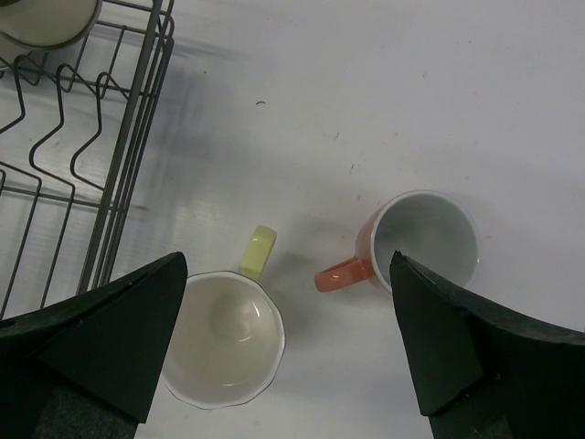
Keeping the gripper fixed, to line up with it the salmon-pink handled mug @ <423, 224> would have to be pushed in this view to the left.
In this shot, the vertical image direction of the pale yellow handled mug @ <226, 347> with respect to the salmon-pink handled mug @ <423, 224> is down.
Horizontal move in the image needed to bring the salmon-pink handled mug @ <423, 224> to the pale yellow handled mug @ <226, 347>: left.
